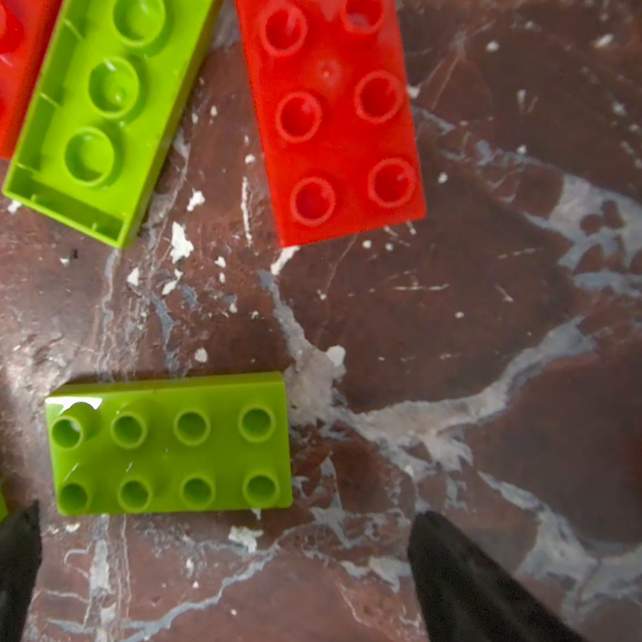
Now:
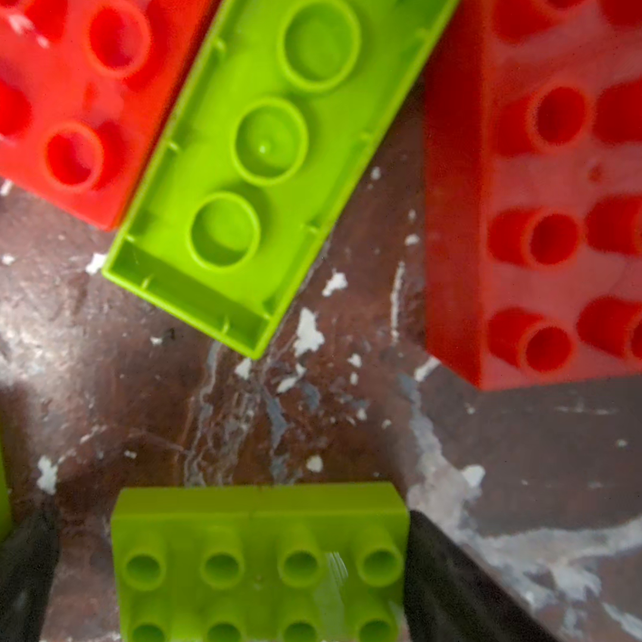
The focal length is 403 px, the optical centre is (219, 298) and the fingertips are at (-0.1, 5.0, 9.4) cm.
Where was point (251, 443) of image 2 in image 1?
[147, 341]
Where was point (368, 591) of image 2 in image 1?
[250, 448]
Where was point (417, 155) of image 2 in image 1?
[242, 94]
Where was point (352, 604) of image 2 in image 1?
[238, 462]
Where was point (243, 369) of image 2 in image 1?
[133, 278]
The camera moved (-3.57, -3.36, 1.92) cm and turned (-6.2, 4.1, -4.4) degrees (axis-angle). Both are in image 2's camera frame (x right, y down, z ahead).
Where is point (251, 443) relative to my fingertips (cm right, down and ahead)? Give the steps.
Match in image 1: (147, 341)
Lens distortion: small
With the camera's turn undone = (147, 341) rotated by (6.2, -4.1, 4.4) degrees = (116, 291)
Parallax in y = 291 - 443 = -152 px
Pixels from centre = 291 - 298 = -7 px
Depth = (focal length · move down - pixels from centre · move ahead) / parallax = (403 · (-3.36) - (-7) · 1.92) / (-152) = (-1354.08 - (-13.44)) / (-152) = -1340.64 / (-152) = 8.8 cm
Right of the camera ≈ 0.7 cm
Down from the camera ≈ 3.0 cm
From the fingertips = (right, down, depth) - fingertips = (0.7, 3.0, 8.8) - (-0.1, 5.0, 9.4) = (0.8, -2.0, -0.6) cm
Between the fingers? no
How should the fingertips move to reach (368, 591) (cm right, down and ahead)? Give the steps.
Match in image 1: (250, 448)
Lens distortion: small
With the camera's turn undone = (250, 448) rotated by (6.2, -4.1, 4.4) degrees = (211, 401)
Parallax in y = 401 - 591 = -190 px
Pixels from centre = 401 - 298 = 103 px
Depth = (focal length · move down - pixels from centre · move ahead) / parallax = (403 · (-3.36) - 103 · 1.92) / (-190) = (-1354.08 - 197.76) / (-190) = -1551.84 / (-190) = 8.2 cm
Right of the camera ≈ 3.0 cm
Down from the camera ≈ 5.6 cm
From the fingertips = (right, down, depth) - fingertips = (3.0, 5.6, 8.2) - (-0.1, 5.0, 9.4) = (3.1, 0.6, -1.2) cm
Between the fingers? maybe
